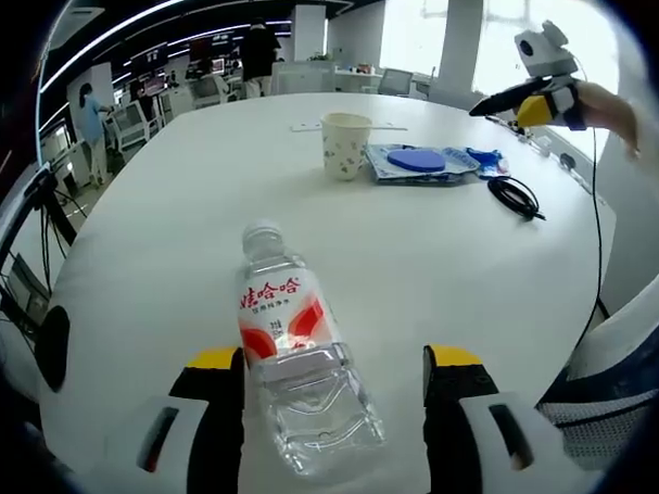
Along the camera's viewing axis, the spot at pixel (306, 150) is 0.370 m out.
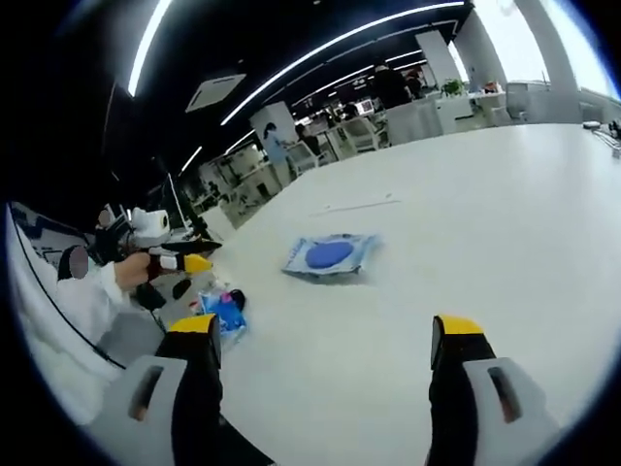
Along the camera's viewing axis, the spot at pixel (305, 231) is 0.580 m out.
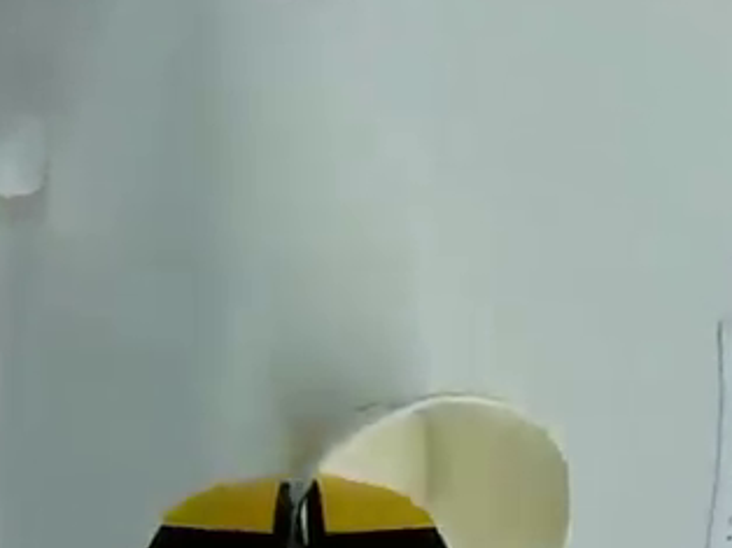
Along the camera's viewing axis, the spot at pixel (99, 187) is 0.176 m out.
